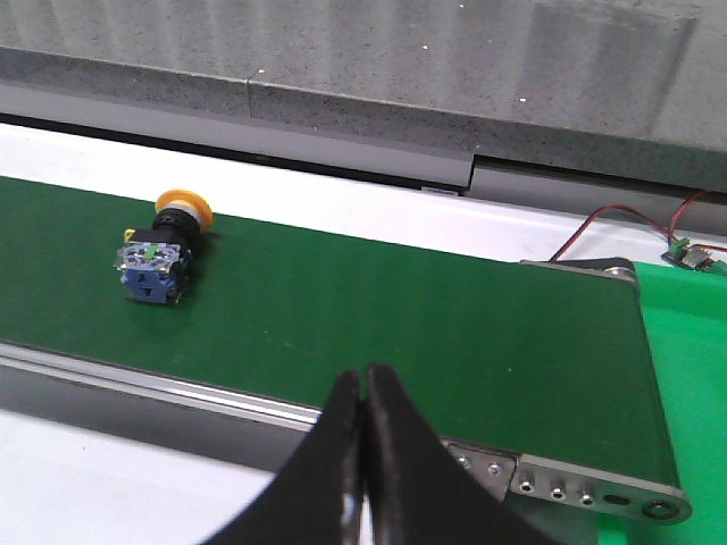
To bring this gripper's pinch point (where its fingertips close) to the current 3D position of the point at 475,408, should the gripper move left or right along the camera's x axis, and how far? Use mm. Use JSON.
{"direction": "right", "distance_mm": 58}

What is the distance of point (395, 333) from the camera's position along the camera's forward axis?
334 millimetres

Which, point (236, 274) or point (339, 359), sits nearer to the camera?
point (339, 359)

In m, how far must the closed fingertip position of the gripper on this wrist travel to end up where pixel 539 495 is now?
0.201

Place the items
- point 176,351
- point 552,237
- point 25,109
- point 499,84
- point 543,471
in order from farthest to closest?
point 25,109 → point 499,84 → point 552,237 → point 176,351 → point 543,471

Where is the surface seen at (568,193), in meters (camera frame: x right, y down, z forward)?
(0.207, -0.065, 0.559)

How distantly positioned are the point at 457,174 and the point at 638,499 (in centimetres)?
37.0

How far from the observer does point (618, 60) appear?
648 millimetres

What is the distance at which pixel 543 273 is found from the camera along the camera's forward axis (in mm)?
382

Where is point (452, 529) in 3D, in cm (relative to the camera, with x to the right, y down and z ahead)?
(1.0, 3.0, 6.2)

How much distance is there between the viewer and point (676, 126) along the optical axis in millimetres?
517

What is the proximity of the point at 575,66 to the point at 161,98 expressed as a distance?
0.448m

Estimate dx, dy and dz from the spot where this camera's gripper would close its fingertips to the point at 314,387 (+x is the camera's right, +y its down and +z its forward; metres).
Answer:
(-0.028, 0.037, 0.185)

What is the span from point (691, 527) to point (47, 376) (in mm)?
374

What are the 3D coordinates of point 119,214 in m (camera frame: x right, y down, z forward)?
(-0.174, -0.033, 0.408)

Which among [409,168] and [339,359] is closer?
[339,359]

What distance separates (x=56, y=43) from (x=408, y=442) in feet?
2.173

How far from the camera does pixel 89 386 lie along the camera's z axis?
1.042 feet

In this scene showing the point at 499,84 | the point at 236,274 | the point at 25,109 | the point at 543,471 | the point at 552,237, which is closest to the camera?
the point at 543,471

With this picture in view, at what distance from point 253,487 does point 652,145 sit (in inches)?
16.81

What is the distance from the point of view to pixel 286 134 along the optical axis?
586 millimetres

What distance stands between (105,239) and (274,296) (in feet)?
0.432

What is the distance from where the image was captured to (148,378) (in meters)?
0.303

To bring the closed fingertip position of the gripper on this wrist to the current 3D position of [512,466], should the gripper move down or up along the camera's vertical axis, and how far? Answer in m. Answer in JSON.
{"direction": "down", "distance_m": 0.069}

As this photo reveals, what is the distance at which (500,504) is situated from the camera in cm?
6.8

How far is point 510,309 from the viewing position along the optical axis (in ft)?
1.162

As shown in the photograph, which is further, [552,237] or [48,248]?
[552,237]
